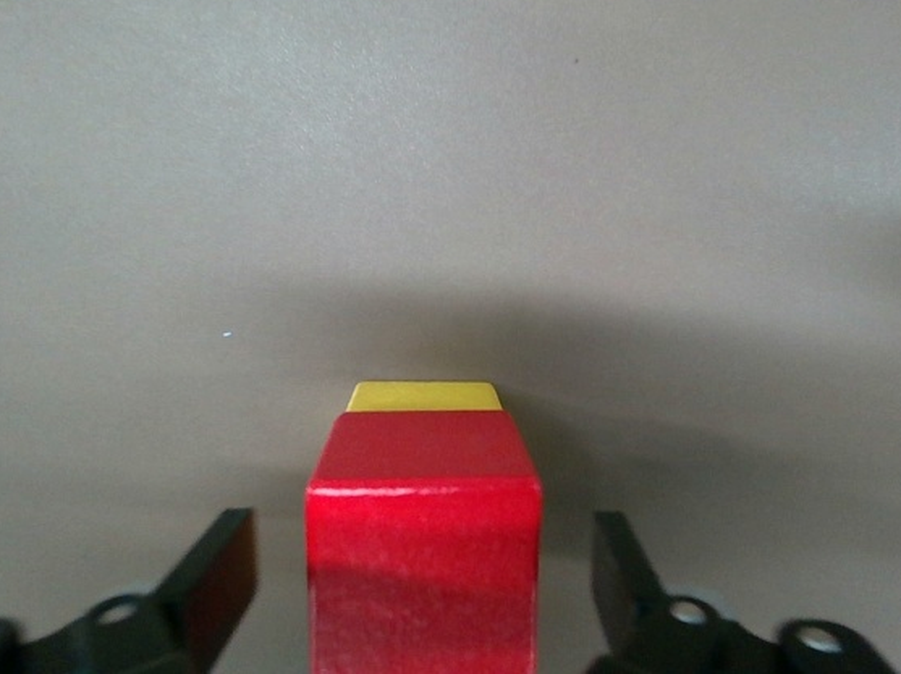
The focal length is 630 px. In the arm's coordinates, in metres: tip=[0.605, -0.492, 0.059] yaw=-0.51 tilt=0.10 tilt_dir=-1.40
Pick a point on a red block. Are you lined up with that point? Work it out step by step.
Red block: pixel (424, 551)
Spot straight below the gripper: (425, 529)
Gap right in the image: about 0.000 m
Gap up in the image: about 0.010 m (as if seen from straight overhead; perspective puts the point's pixel below the landing spot)
Image right, in the arm's axes = (cos(yaw), sin(yaw)) = (cos(-0.51), sin(-0.51)) = (0.873, -0.488)
Image up, in the arm's axes = (-sin(yaw), cos(yaw)) = (0.488, 0.873)
Move = gap right * image right + gap up * image up = 0.000 * (0.873, -0.488) + 0.010 * (0.488, 0.873) = (0.005, 0.009) m
Target = tip + move = (0.605, -0.492) + (0.005, 0.009) = (0.610, -0.483) m
Distance to move = sqrt(0.005^2 + 0.009^2) = 0.010 m
Lined up (within 0.02 m)? 0.010 < 0.02, so yes
